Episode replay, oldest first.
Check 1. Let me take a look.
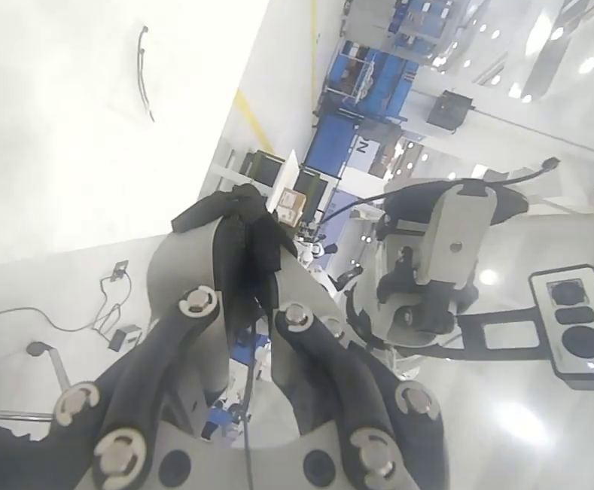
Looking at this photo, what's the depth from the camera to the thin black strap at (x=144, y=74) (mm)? 340 mm
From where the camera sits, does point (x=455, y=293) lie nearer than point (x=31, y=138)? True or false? True
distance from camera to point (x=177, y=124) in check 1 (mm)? 454 mm
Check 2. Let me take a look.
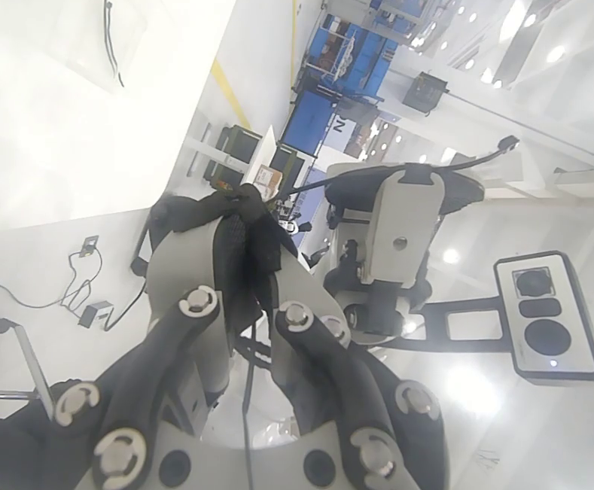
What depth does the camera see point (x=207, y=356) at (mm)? 96 mm
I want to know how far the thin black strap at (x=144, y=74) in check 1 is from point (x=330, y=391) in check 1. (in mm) 385 mm
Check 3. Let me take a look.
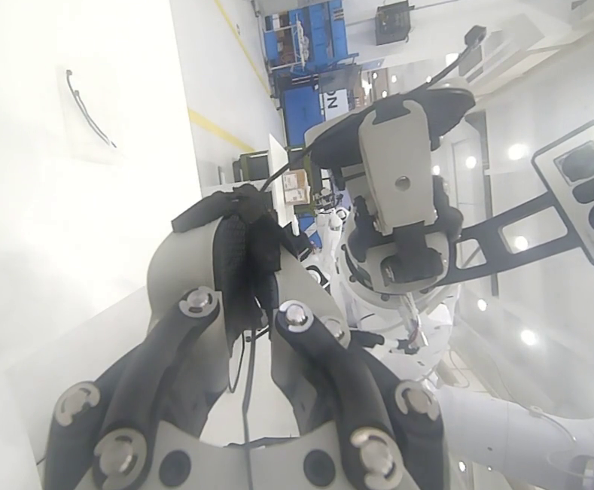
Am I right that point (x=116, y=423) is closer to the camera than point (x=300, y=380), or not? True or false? True
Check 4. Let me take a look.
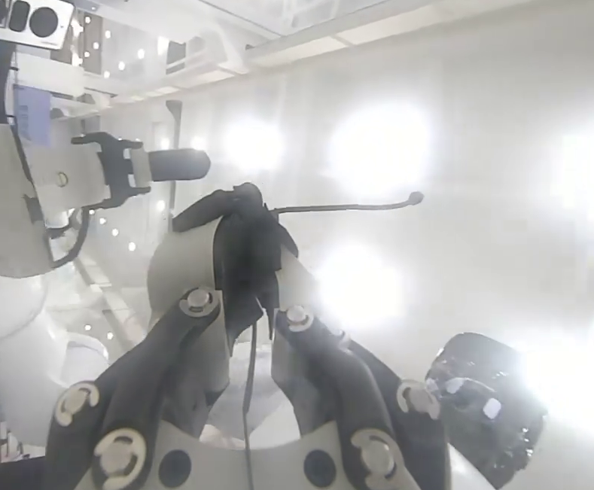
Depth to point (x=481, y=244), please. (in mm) 3839 mm
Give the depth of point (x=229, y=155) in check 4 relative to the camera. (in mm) 5834 mm
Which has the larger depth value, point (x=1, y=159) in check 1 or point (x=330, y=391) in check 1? Point (x=1, y=159) in check 1
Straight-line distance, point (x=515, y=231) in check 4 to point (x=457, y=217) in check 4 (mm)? 524 mm
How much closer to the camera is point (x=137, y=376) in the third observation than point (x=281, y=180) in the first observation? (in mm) 1975 mm
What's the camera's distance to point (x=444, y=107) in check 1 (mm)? 5308 mm
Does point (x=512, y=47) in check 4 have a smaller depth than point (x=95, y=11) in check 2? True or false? False
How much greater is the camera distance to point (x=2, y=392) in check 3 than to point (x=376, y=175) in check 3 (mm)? 395 mm
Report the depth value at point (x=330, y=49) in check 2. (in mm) 5358 mm
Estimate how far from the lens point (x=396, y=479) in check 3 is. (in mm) 62 mm
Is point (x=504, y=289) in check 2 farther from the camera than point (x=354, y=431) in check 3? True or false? True
